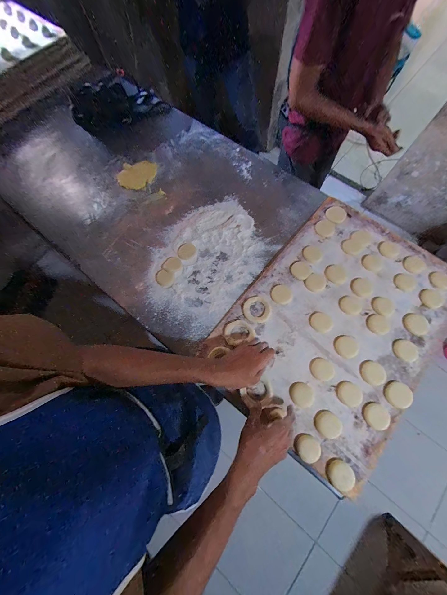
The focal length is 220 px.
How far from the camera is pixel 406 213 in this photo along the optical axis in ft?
5.170

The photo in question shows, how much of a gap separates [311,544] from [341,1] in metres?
2.122

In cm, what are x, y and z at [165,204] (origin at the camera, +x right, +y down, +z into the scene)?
(-17.6, -28.5, 66.6)

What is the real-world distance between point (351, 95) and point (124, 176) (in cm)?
81.8

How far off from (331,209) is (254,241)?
0.814 feet

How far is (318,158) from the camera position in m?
0.934

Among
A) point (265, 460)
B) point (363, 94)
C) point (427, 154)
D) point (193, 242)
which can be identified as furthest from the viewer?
point (427, 154)

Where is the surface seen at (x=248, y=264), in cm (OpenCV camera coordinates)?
(6.7, -9.0, 59.7)

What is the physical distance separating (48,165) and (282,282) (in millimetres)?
972

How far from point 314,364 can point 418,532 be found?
4.554 feet

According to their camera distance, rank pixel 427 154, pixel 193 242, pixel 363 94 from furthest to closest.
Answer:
pixel 427 154, pixel 363 94, pixel 193 242

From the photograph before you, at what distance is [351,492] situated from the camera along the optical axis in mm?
412

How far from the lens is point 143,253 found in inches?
24.30

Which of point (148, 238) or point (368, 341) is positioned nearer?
point (368, 341)

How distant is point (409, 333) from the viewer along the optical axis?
1.696ft

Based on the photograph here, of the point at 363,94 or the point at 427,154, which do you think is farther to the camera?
the point at 427,154

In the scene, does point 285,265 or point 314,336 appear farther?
point 285,265

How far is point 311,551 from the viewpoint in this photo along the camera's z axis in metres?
1.101

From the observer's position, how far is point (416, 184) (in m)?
1.447

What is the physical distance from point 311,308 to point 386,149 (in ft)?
2.000

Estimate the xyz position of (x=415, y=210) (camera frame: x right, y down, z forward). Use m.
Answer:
(1.345, -0.609, 1.532)

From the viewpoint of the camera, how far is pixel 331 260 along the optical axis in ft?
1.897

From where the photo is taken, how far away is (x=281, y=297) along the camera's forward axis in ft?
1.792
